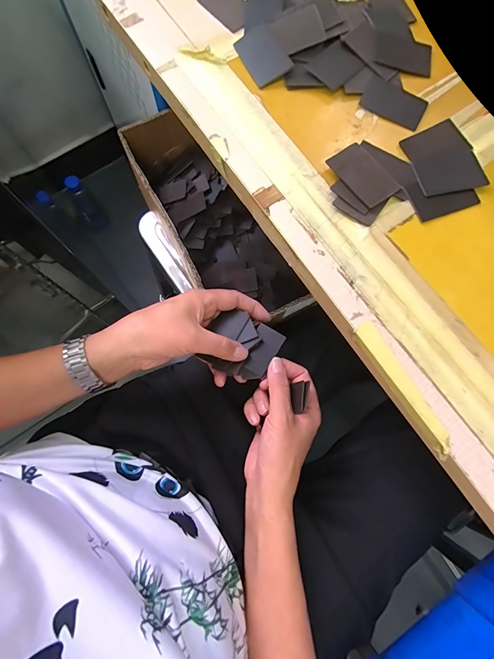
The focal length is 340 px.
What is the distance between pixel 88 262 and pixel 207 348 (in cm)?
91.6

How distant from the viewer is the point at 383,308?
0.256 meters

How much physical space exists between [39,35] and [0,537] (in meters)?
1.051

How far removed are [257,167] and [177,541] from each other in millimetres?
309

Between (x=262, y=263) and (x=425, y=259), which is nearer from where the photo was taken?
(x=425, y=259)

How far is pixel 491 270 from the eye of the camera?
0.257 meters

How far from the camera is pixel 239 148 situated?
29.0 cm

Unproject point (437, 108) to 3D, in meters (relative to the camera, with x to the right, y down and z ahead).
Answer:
(0.169, -0.196, 0.299)

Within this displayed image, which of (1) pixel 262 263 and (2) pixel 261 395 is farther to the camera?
(1) pixel 262 263

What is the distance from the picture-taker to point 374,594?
36.0 centimetres

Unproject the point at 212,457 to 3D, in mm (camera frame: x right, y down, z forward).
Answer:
(-39, 145, 381)

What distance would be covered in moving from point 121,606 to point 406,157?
0.381 metres

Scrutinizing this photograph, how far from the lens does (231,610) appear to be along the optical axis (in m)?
0.274

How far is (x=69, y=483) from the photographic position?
0.825 feet

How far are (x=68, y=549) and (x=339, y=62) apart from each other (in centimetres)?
42.8

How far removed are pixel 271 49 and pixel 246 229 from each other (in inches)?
10.93

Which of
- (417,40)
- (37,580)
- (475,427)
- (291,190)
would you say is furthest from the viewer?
(417,40)

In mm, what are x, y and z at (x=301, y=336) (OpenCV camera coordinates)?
(78, 10, 481)

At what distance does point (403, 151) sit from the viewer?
286 millimetres

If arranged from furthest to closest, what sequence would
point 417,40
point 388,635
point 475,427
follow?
point 388,635
point 417,40
point 475,427

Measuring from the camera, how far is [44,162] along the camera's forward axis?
3.439 feet

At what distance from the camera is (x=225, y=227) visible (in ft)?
1.819

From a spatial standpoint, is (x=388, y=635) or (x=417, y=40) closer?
(x=417, y=40)
